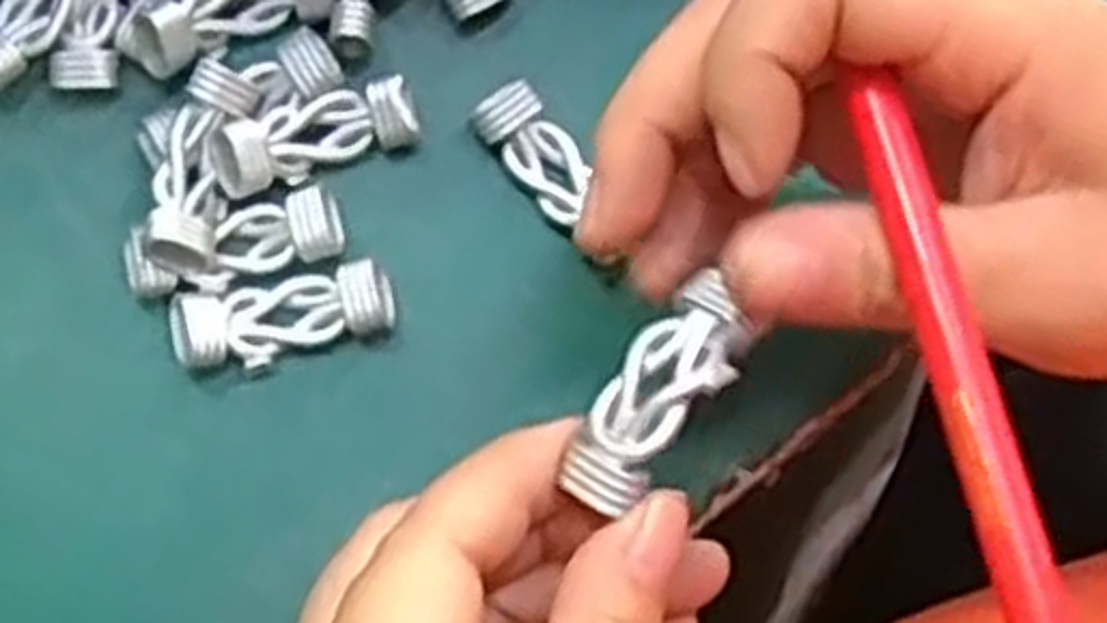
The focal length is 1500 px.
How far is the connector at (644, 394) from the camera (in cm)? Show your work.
Endpoints: (730, 294), (574, 499)
Real size ≈ 4.3 cm
Size in pixels = √((730 - 574)² + (499 - 294)²) = 258 px
Distance = focal length · real size / size in pixels = 1500 · 4.3 / 258 = 25.0 cm
